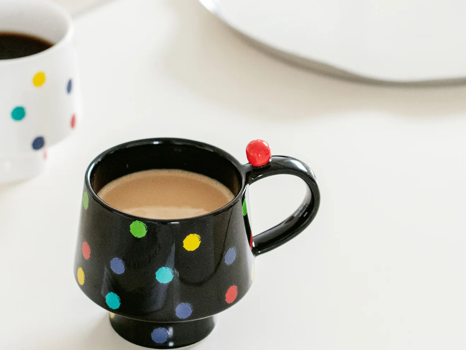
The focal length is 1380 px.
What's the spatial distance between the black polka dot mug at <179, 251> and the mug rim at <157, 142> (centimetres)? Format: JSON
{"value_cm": 7.9}
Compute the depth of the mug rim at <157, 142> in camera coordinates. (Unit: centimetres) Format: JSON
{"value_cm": 68.9}
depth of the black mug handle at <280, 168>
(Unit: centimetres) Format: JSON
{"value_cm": 65.2}
